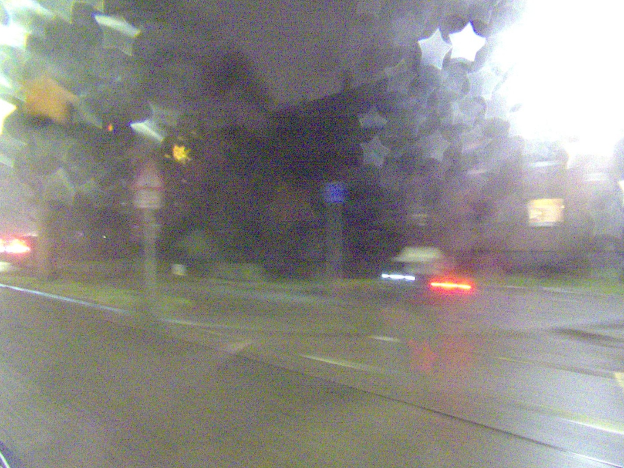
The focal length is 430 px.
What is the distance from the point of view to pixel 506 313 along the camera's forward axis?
29.4 feet

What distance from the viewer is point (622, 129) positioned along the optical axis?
62.2 ft

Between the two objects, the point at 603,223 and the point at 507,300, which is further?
the point at 603,223

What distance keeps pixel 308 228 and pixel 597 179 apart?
519 inches

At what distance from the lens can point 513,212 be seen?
2060cm

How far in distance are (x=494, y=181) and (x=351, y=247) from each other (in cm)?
964

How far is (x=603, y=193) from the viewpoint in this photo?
17.9 metres

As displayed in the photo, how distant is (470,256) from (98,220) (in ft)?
112

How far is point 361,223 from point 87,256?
33.6m

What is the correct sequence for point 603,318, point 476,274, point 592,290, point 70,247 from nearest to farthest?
point 603,318
point 592,290
point 476,274
point 70,247

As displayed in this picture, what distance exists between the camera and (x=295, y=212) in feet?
50.5

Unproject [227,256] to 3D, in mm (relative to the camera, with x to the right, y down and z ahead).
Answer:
(-3408, 885, 17901)

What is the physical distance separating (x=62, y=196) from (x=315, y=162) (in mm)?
30600

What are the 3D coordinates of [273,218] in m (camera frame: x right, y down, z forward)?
(-1.21, -0.49, 14.11)

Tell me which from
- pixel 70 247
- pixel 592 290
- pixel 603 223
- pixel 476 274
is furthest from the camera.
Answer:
pixel 70 247

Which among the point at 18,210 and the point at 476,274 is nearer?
the point at 476,274

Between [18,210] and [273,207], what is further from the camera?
[18,210]

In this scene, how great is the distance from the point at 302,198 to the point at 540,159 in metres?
15.5

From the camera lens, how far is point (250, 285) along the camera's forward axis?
1434 cm

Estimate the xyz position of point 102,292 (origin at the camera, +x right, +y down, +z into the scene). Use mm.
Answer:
(-6635, 1819, 14315)

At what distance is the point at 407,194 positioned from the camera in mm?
16040

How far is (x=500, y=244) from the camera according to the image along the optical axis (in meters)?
20.9

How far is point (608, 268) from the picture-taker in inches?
644
